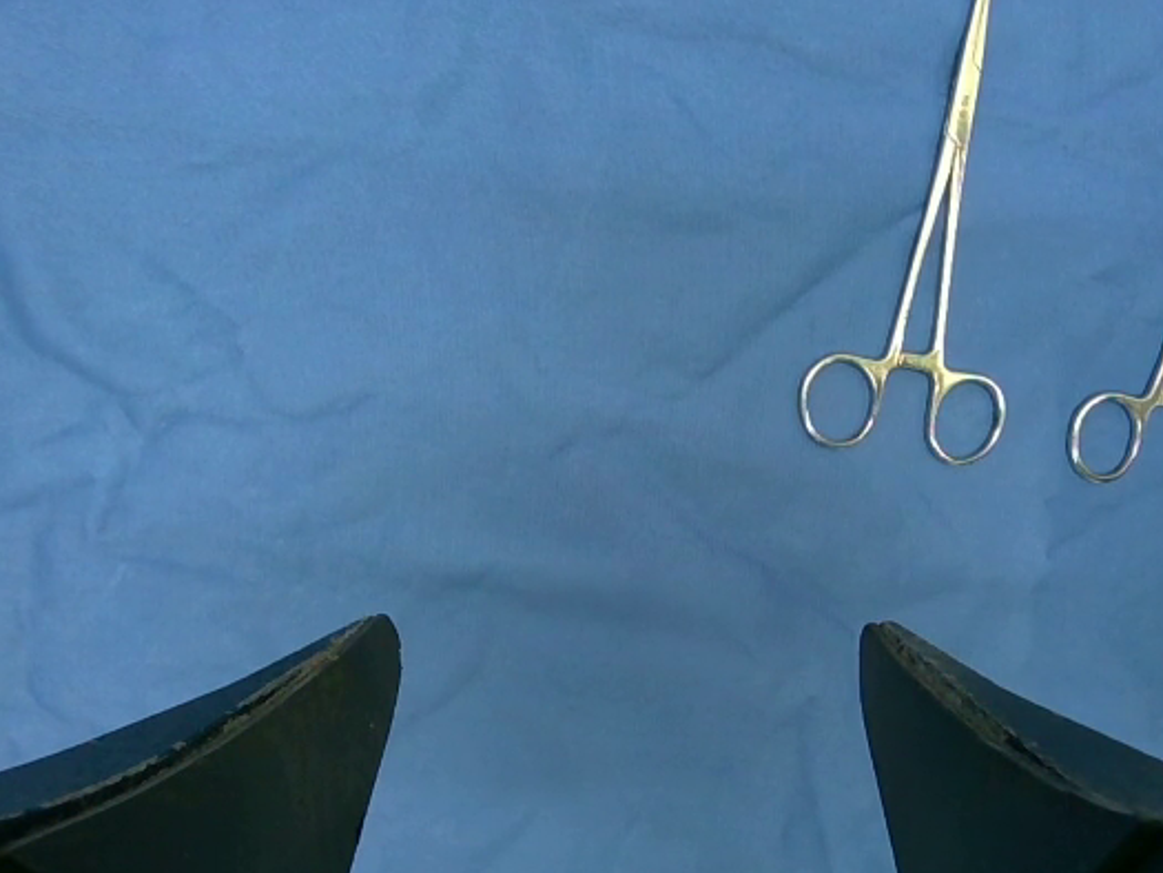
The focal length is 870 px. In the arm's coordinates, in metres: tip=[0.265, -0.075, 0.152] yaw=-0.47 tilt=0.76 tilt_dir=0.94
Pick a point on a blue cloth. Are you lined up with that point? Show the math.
Blue cloth: at (422, 311)
Going straight down, the gripper lands at: (585, 533)
Gap right in the picture ≈ -0.049 m
Gap up in the picture ≈ 0.068 m
Picture right, in the arm's axes = (cos(yaw), sin(yaw)) = (cos(-0.47), sin(-0.47)) = (0.892, -0.453)
Picture up, in the arm's axes = (-sin(yaw), cos(yaw)) = (0.453, 0.892)
Move = gap right × picture right + gap up × picture up = -0.049 × (0.892, -0.453) + 0.068 × (0.453, 0.892) = (-0.013, 0.083) m
New position = tip + move = (0.265, -0.075) + (-0.013, 0.083) = (0.252, 0.008) m
Length of the move = √((-0.013)² + 0.083²) = 0.084 m
Lined up (within 0.02 m)? 0.084 ≥ 0.02, so no
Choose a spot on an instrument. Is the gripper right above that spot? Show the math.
Instrument: at (947, 182)
Going straight down, the gripper lands at: (585, 533)
Gap right in the picture ≈ 0.116 m
Gap up in the picture ≈ 0.113 m
Picture right, in the arm's axes = (cos(yaw), sin(yaw)) = (cos(-0.47), sin(-0.47)) = (0.892, -0.453)
Picture up, in the arm's axes = (-sin(yaw), cos(yaw)) = (0.453, 0.892)
Move = gap right × picture right + gap up × picture up = 0.116 × (0.892, -0.453) + 0.113 × (0.453, 0.892) = (0.155, 0.048) m
New position = tip + move = (0.265, -0.075) + (0.155, 0.048) = (0.420, -0.027) m
Length of the move = √(0.155² + 0.048²) = 0.162 m
Lined up (within 0.02 m)? 0.162 ≥ 0.02, so no
